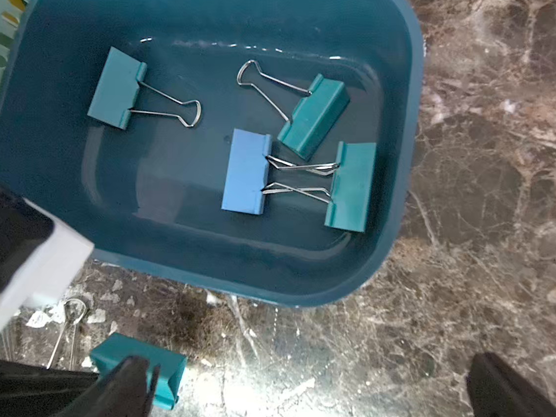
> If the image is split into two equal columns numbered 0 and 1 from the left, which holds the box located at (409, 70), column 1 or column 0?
Column 1.
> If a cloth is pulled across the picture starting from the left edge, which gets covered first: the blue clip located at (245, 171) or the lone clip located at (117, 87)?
The lone clip.
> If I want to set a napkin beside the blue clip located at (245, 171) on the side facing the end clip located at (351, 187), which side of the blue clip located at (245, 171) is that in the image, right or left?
Right.
